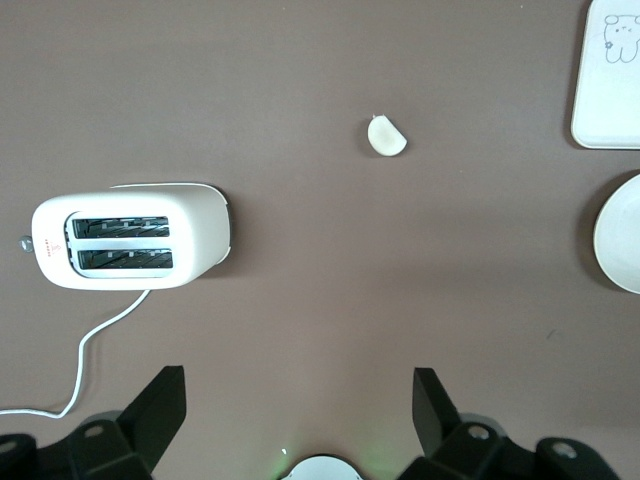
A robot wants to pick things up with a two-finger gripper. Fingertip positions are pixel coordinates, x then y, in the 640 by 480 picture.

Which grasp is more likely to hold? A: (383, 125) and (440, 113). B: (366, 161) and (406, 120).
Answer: B

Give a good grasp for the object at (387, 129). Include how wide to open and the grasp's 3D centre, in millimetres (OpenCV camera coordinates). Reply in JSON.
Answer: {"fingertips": [[368, 153], [398, 124]], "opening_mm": 63, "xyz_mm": [93, -163, 597]}

